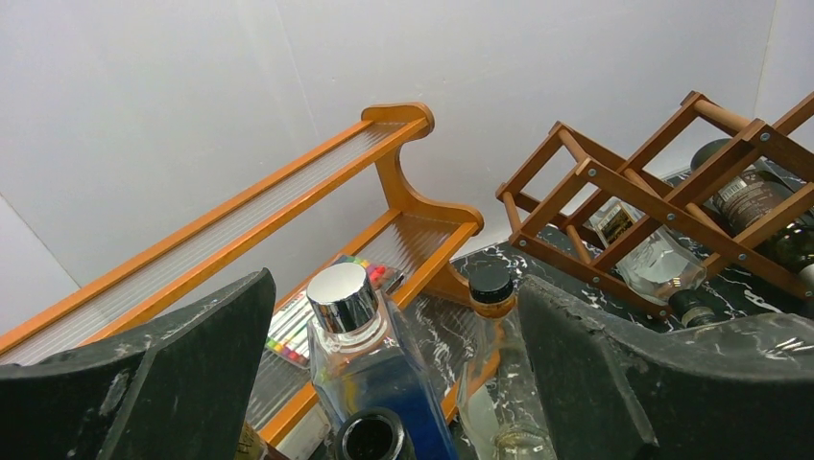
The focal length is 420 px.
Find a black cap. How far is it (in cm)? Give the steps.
Position in the image: (490, 283)
Endpoints: (470, 289), (511, 280)
Size in pixels = sqrt((511 - 470)^2 + (289 - 280)^2) = 42 px
Actual size ≈ 2.7 cm
Distance = focal length * actual size / size in pixels = 420 * 2.7 / 42 = 27.0 cm
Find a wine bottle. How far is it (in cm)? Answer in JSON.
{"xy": [662, 272], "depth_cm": 46.4}
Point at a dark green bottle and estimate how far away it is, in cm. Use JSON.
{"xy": [753, 194], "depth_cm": 50.1}
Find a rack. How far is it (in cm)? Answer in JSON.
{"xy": [671, 205], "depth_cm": 43.0}
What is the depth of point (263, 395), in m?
0.375
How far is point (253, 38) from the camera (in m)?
0.538
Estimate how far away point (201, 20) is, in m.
0.514
